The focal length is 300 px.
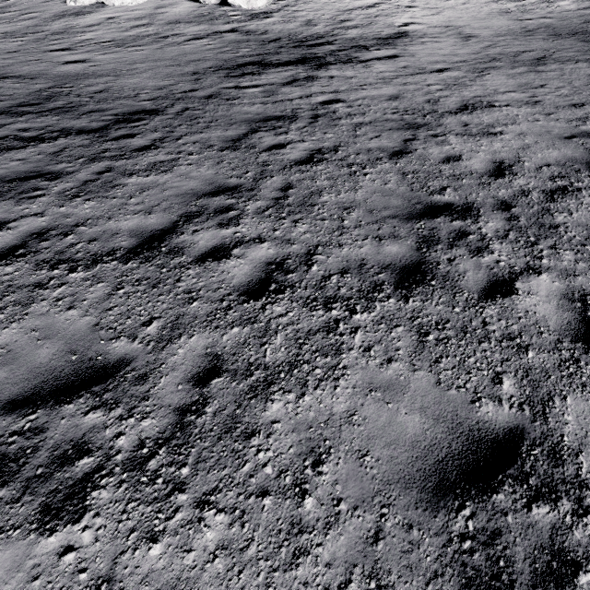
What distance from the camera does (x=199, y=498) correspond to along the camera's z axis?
2.51m

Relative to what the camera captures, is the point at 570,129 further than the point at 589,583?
Yes

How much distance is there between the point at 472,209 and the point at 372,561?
17.9ft

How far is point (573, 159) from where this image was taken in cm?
662

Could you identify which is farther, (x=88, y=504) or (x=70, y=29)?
(x=70, y=29)

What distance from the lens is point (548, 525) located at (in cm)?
237

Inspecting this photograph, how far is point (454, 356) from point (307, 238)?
108 inches

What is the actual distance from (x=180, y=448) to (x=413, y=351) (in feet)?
8.73

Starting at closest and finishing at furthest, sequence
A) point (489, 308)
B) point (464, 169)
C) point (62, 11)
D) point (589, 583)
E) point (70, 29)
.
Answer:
point (589, 583), point (489, 308), point (464, 169), point (70, 29), point (62, 11)

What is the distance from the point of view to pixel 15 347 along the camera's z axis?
350cm

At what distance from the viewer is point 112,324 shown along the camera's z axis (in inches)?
146

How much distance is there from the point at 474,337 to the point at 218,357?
304 centimetres

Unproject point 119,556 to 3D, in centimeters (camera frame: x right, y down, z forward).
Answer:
(-135, 201, 227)

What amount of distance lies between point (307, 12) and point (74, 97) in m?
16.6

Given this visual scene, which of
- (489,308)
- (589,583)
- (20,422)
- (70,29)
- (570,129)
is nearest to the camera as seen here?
(589,583)

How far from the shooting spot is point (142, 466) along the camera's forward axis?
2.67 metres

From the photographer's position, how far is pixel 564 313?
377 centimetres

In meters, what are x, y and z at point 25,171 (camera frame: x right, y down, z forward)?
(-6.02, -2.77, 6.58)

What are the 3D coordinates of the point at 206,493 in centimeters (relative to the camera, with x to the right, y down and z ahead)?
(-76, 170, 253)

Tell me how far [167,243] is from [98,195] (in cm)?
238

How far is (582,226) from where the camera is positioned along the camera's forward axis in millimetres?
4992

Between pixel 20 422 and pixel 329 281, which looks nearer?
pixel 20 422

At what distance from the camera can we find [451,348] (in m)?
3.45
